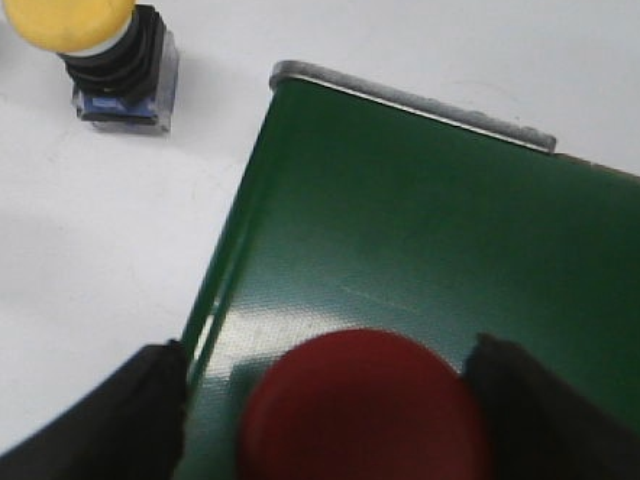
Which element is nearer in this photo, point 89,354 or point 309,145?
point 309,145

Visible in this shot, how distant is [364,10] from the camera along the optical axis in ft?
0.906

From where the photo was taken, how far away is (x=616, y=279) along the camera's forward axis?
18.2 centimetres

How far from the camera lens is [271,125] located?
197mm

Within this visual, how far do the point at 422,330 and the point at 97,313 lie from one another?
128mm

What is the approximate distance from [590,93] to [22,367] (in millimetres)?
229

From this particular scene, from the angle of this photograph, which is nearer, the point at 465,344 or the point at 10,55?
the point at 465,344

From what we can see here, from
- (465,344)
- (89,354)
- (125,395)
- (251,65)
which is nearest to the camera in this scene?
(125,395)

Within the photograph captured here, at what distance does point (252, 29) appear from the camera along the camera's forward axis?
0.276 meters

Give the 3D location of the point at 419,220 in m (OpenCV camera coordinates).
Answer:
(0.026, -0.005, 0.186)

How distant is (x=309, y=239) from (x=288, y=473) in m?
0.086

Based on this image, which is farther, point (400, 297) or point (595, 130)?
point (595, 130)

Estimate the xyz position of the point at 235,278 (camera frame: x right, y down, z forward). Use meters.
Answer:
(-0.022, 0.010, 0.185)

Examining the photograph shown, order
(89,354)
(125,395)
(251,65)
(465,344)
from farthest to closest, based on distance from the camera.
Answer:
(251,65) > (89,354) > (465,344) > (125,395)

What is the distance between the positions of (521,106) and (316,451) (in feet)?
0.637

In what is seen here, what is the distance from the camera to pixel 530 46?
10.67 inches

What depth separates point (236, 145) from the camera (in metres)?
0.266

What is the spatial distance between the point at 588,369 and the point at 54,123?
0.675 feet

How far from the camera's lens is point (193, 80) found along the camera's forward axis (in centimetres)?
27.2

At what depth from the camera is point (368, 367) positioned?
11.2 centimetres

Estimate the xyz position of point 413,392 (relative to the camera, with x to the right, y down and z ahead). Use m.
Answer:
(0.014, 0.024, 0.110)

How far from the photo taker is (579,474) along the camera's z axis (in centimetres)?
9.0

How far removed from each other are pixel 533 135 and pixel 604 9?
11.6cm
